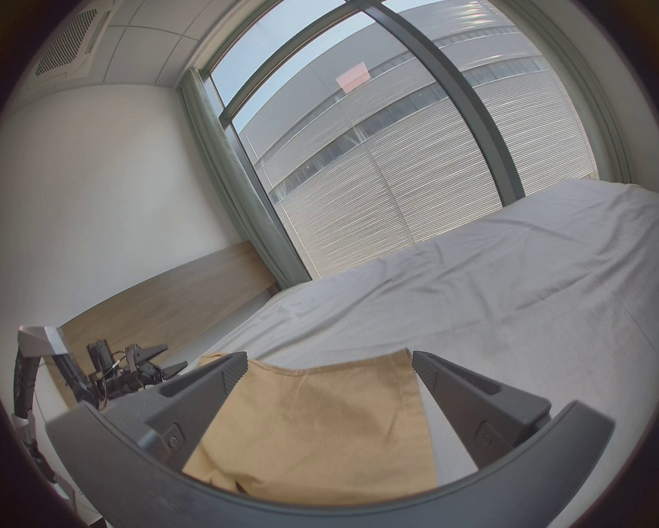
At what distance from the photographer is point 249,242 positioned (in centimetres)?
129.7

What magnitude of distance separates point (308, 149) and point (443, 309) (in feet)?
3.91

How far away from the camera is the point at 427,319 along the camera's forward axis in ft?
1.00

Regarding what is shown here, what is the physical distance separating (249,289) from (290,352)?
840mm

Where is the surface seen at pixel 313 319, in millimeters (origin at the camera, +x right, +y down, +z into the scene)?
(-50, 184, 573)

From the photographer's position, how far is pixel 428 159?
78.8 cm

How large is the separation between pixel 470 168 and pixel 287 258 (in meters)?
1.24

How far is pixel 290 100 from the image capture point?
0.96 metres

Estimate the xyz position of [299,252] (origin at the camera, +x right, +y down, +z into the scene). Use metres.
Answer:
(-0.223, -0.087, 1.347)

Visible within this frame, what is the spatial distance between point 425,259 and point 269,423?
0.62m

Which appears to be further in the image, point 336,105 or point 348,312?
point 336,105

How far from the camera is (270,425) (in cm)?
21.4

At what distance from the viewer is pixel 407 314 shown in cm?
35.4

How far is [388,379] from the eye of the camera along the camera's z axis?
8.63 inches

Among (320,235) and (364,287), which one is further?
(320,235)

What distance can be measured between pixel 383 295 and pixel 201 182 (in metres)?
1.53

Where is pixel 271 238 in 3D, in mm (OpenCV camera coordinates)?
(-389, -175, 1182)

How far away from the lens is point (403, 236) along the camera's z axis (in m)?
1.00

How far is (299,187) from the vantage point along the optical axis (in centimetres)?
118.8

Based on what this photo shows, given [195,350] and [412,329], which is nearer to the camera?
[412,329]

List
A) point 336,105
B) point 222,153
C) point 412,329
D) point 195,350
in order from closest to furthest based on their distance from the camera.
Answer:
point 412,329 < point 195,350 < point 336,105 < point 222,153

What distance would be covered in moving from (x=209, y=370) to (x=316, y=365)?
0.32m

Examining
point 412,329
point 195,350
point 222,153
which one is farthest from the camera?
point 222,153
